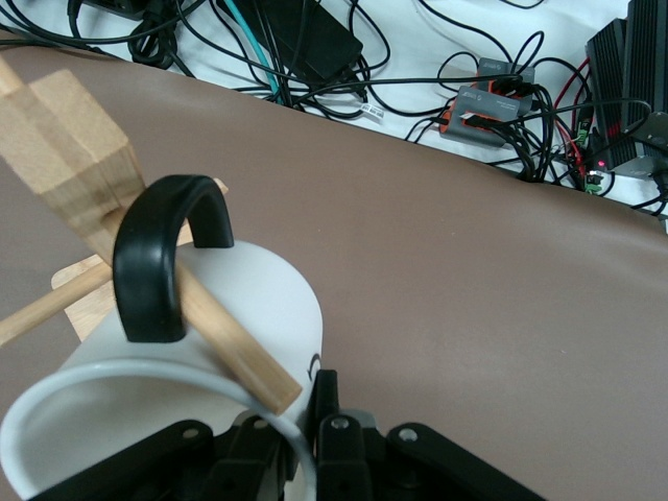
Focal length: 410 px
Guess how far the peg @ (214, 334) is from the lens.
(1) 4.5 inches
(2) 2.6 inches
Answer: (1) 4.5 inches
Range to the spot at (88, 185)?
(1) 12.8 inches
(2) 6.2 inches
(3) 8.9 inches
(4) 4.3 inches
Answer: (4) 4.3 inches
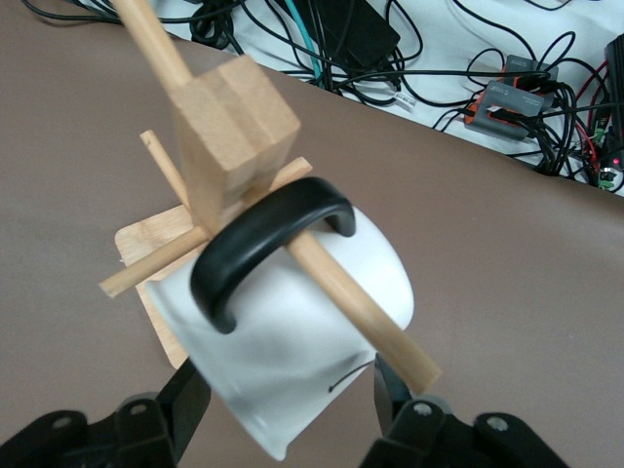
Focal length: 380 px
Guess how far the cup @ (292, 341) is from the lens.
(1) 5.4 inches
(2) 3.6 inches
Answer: (1) 5.4 inches
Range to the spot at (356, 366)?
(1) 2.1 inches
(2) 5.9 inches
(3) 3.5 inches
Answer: (2) 5.9 inches
